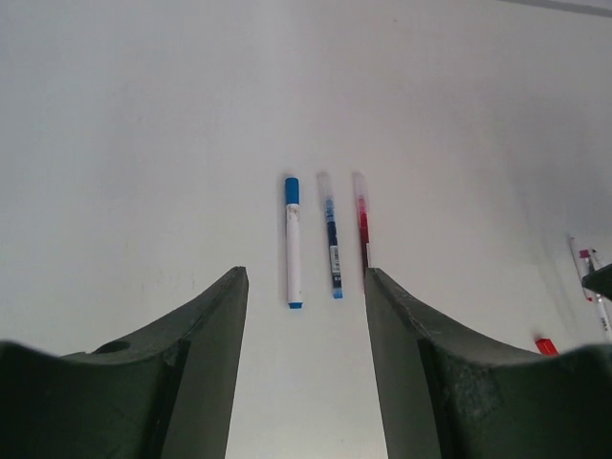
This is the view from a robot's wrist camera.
> If a tool sits on the right side of the red-inked pen @ x=362, y=217 in the camera's view and pushes it sideways, will the red-inked pen @ x=362, y=217 move away from the gripper? Format: JSON
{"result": "no"}
> Should the gripper head left in the camera's view if it wants to get sideways closer to the red-inked pen @ x=362, y=217? Format: JSON
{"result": "no"}
